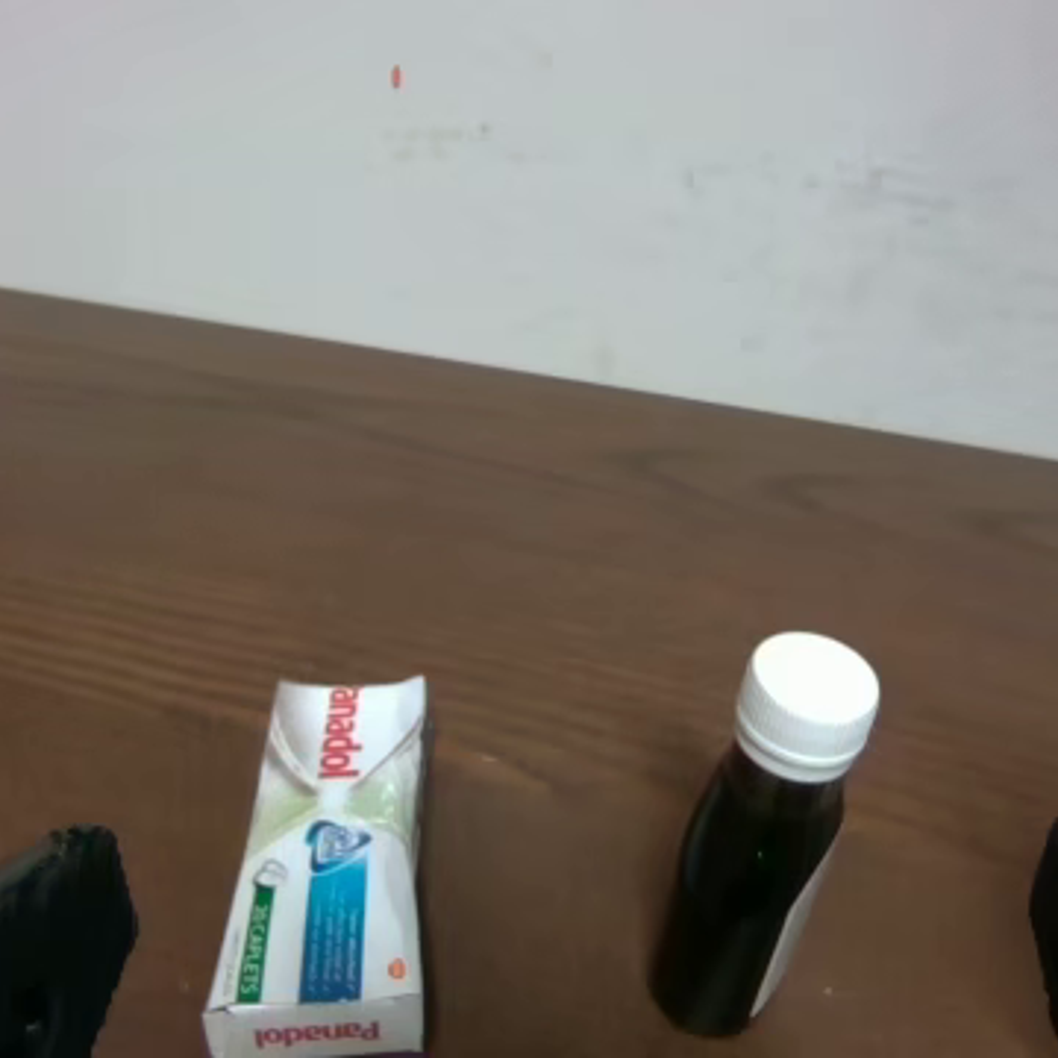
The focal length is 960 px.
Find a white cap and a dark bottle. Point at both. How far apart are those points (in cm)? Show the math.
White cap: at (809, 686), depth ≈ 21.3 cm
Dark bottle: at (765, 824), depth ≈ 22.0 cm
Offset in the image plane ≈ 3.4 cm
Depth offset = 22.0 - 21.3 = 0.7 cm
Total distance = √(offset in the image plane² + depth offset²) = √(3.4² + 0.7²) = 3.5 cm
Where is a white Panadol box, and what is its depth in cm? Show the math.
Position in the image: (321, 953)
Opposite edges: (243, 866), (417, 867)
Apparent span = √((417 - 243)² + (867 - 866)²) = 174 px
Real span ≈ 4.6 cm
Distance = focal length · real span / apparent span = 960 · 4.6 / 174 = 25.4 cm
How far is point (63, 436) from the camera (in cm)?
50.8
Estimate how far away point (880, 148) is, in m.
0.540
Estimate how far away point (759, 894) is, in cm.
22.9
